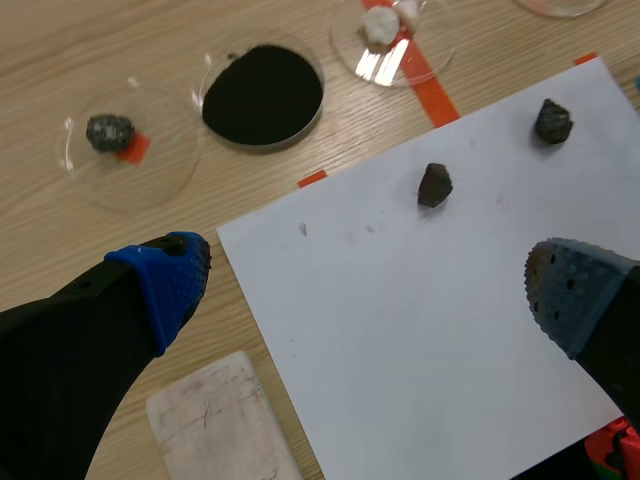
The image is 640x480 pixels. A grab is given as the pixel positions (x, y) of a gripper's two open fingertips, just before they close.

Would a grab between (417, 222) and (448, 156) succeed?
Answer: Yes

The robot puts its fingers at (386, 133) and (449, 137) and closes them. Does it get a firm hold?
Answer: No

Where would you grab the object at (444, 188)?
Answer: [[401, 186], [463, 189]]

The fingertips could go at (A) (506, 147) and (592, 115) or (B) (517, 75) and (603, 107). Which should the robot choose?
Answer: A

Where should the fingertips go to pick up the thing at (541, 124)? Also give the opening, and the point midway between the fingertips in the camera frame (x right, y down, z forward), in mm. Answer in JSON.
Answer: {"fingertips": [[505, 111], [592, 144]], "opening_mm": 62, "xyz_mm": [152, -81, 264]}

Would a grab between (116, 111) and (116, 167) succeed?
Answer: Yes

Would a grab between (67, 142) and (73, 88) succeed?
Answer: No

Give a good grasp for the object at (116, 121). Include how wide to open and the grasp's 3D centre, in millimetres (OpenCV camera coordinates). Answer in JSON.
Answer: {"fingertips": [[87, 164], [145, 113]], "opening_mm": 50, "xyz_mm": [-136, -71, 256]}

